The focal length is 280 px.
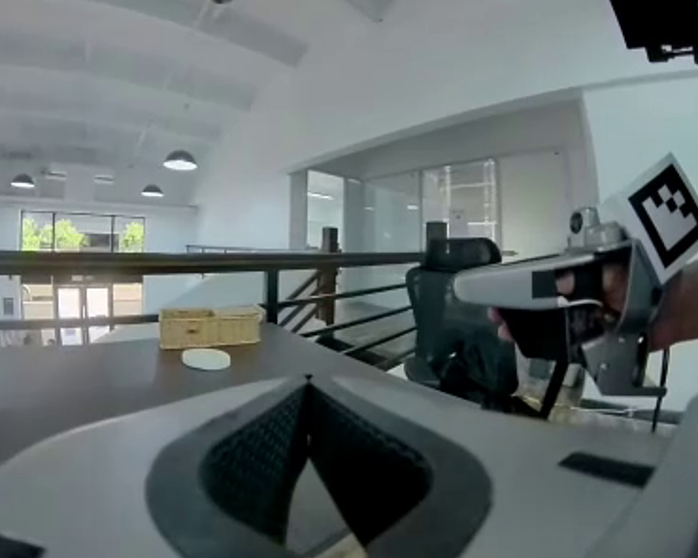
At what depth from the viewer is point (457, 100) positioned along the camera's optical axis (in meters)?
2.120

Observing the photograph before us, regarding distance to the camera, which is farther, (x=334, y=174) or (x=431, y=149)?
(x=334, y=174)

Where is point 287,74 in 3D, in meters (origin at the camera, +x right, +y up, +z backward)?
(-0.854, 3.091, -3.530)

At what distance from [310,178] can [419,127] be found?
2.747 m

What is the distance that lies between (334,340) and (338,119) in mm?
2666

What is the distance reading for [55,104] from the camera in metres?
2.677

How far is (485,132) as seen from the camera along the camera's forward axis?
3.598m

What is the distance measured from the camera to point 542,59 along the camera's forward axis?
5.249ft

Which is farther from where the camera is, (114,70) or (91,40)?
(114,70)

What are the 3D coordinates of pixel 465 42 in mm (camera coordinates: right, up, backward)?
(1112, 2023, -1941)

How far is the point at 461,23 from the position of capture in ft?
6.276

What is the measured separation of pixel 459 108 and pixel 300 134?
2197mm

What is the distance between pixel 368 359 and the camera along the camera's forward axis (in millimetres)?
3093

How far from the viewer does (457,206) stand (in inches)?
171.76

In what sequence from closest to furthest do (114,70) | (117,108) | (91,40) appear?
(91,40), (114,70), (117,108)

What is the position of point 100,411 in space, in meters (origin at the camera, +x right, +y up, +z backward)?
(-0.440, -0.267, -0.390)

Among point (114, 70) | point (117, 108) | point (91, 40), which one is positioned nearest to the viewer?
point (91, 40)

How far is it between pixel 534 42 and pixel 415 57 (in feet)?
3.685

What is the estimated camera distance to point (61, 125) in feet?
10.245

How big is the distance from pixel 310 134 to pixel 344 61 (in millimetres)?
1039

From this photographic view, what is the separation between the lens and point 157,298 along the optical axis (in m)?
5.607

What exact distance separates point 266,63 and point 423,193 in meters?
3.325

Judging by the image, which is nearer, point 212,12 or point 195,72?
point 212,12
